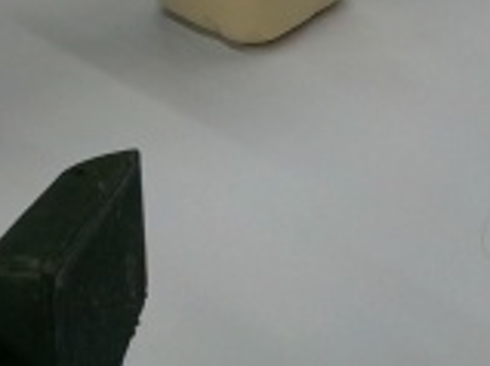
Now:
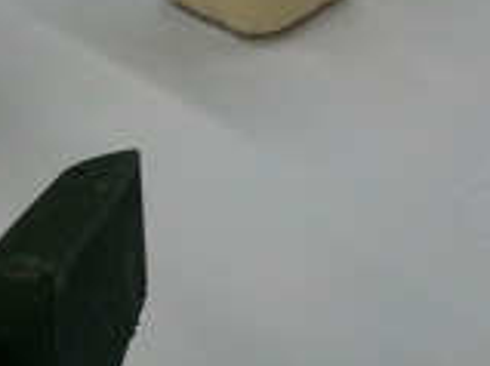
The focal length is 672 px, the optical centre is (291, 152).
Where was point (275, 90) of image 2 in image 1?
[272, 99]
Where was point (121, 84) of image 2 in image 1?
[118, 97]
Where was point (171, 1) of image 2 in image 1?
[165, 12]
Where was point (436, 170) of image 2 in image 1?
[433, 175]
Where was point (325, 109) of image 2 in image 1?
[321, 116]
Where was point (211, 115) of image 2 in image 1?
[207, 125]
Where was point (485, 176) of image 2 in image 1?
[482, 180]
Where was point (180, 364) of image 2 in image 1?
out of view
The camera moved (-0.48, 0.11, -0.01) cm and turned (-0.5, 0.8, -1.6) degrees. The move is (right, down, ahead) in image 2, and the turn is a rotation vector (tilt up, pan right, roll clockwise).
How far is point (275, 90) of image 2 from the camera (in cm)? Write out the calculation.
Match in image 1: (272, 99)
Lens distortion: small
Corrected for the turn = (272, 99) rotated by (0.5, -0.8, 1.6) degrees = (264, 92)
Parallax in x = 264 − 275 = -11 px
Pixels from centre = 264 − 291 = -27 px
Depth = (focal length × move right − pixels from centre × move ahead) ÷ parallax = (672 × (-0.48) − (-27) × (-0.01)) ÷ (-11) = (-322.56 − 0.27) ÷ (-11) = -322.83 ÷ (-11) = 29.3 cm
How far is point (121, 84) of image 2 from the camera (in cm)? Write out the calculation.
Match in image 1: (118, 97)
Lens distortion: small
Corrected for the turn = (118, 97) rotated by (0.5, -0.8, 1.6) degrees = (110, 86)
Parallax in x = 110 − 121 = -11 px
Pixels from centre = 110 − 291 = -181 px
Depth = (focal length × move right − pixels from centre × move ahead) ÷ parallax = (672 × (-0.48) − (-181) × (-0.01)) ÷ (-11) = (-322.56 − 1.81) ÷ (-11) = -324.37 ÷ (-11) = 29.5 cm
